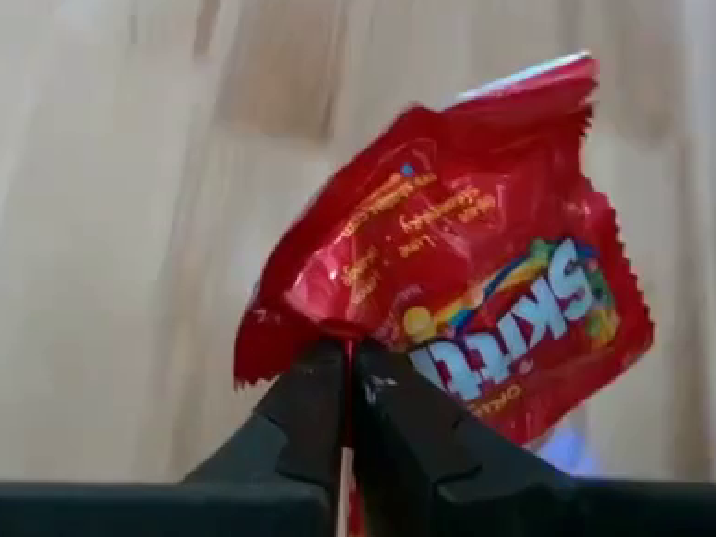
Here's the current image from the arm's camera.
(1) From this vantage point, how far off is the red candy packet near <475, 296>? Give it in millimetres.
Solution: 108
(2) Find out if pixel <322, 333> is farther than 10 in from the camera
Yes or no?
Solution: No.
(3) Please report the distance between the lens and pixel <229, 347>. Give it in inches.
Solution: 6.4
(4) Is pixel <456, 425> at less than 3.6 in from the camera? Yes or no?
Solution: Yes.
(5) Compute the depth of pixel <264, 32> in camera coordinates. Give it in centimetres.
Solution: 19.3
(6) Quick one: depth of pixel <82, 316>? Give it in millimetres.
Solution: 154
